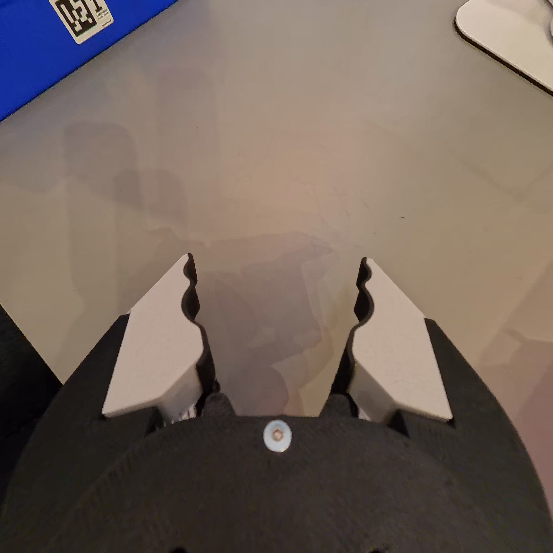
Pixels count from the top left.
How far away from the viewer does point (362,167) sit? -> 0.192 m
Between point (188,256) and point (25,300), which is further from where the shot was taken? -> point (25,300)
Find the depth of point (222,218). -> 0.180 m
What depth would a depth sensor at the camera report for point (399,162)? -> 0.194 m
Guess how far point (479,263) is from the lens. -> 0.171 m
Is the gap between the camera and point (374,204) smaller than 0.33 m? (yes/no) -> yes
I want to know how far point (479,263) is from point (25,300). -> 0.327 m
